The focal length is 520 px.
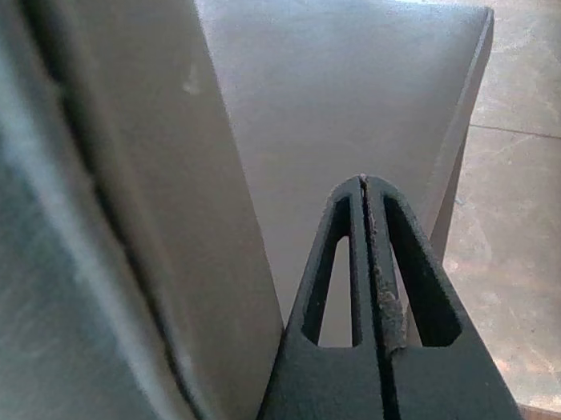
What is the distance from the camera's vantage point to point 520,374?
29.48 inches

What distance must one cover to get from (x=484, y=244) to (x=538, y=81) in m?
0.523

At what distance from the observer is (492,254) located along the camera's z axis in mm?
889

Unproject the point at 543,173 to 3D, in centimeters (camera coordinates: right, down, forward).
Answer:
(53.3, -7.4, 99.4)

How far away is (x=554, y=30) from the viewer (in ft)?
4.297

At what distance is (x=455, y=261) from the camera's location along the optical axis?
88.9 centimetres

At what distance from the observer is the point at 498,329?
79.9cm

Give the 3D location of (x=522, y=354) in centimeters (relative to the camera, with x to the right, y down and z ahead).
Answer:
(37.8, 22.5, 76.6)

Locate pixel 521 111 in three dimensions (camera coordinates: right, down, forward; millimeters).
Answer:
(547, -223, 1120)

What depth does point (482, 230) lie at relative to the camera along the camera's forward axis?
3.032 feet

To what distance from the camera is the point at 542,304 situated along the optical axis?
32.08 inches

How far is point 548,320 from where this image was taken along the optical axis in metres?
0.797

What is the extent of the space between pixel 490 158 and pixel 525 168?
0.237 ft

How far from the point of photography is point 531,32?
1316mm
